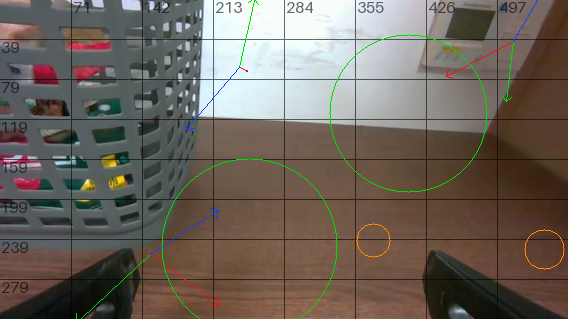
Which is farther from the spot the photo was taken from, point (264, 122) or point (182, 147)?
point (264, 122)
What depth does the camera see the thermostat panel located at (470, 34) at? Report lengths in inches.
21.6 inches
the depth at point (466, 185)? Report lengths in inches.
18.6 inches
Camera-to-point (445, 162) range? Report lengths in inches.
21.0 inches
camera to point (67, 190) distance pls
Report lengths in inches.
9.3 inches
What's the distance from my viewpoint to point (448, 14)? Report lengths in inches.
20.8 inches
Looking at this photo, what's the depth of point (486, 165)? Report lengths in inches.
21.4 inches
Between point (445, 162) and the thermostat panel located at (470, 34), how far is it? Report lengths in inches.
10.0 inches
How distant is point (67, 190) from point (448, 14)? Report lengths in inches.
25.1 inches
